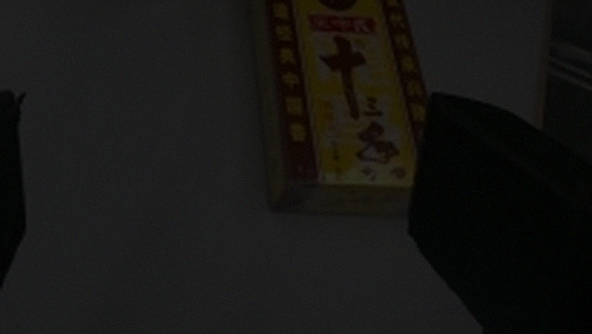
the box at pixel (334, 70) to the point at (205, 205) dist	70 millimeters
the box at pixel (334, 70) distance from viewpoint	238 millimeters
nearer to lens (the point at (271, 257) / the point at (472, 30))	The point at (271, 257)
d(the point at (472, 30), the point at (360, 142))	114 millimeters
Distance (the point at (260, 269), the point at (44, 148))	88 millimeters
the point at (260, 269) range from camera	217 millimeters
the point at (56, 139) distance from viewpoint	216 millimeters
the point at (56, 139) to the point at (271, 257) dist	88 millimeters
